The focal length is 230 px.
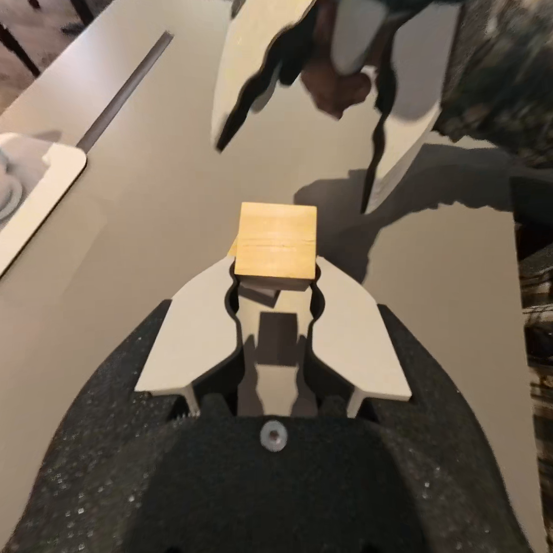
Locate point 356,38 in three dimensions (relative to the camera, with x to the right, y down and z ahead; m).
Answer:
(0.046, -0.138, 0.135)

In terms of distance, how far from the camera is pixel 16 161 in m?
0.328

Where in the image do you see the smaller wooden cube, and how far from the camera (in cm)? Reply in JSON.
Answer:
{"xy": [275, 240], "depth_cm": 11.5}

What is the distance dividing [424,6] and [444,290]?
0.234m

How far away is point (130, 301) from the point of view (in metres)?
0.257

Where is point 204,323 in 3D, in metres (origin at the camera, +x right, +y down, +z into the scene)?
(-0.025, 0.017, 0.081)

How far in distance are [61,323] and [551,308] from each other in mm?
560

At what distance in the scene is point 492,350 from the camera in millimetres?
231

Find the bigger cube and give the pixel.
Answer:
(232, 250)

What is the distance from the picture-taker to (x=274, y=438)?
5.2 cm

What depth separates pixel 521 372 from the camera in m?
0.223

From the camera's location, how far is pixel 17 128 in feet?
1.172

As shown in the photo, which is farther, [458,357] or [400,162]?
[458,357]

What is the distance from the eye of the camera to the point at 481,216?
28.6cm

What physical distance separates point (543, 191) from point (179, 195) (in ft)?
1.719

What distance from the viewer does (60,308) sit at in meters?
0.255

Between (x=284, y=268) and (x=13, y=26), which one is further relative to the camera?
(x=13, y=26)

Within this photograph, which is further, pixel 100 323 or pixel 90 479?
pixel 100 323

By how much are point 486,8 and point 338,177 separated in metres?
0.210
